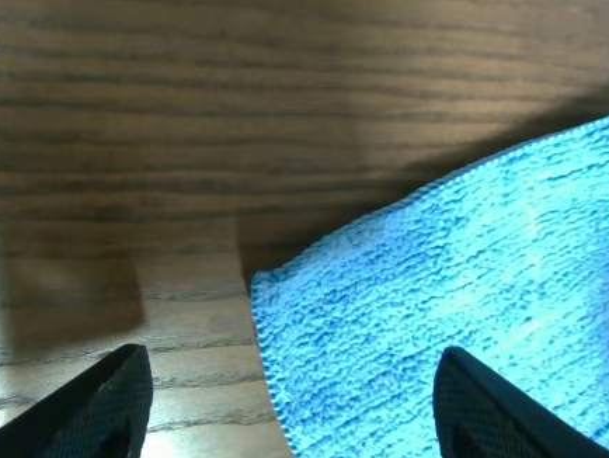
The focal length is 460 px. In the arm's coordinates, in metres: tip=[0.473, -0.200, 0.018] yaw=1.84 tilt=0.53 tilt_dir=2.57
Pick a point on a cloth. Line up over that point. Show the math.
Cloth: pixel (547, 262)
Where the gripper would land: (251, 332)
Offset right in the image ≈ 0.101 m
Offset up in the image ≈ 0.010 m
Image right, in the arm's axes = (cos(yaw), sin(yaw)) = (cos(1.84), sin(1.84)) = (-0.266, 0.964)
Image up, in the arm's axes = (-sin(yaw), cos(yaw)) = (-0.964, -0.266)
Move = offset right * image right + offset up * image up = 0.101 * (-0.266, 0.964) + 0.010 * (-0.964, -0.266) = (-0.037, 0.095) m
Goal = tip + move = (0.473, -0.200) + (-0.037, 0.095) = (0.436, -0.105) m
Length of the move = sqrt((-0.037)^2 + 0.095^2) = 0.102 m
Lined up before moving (within 0.02 m)? 0.102 >= 0.02, so no
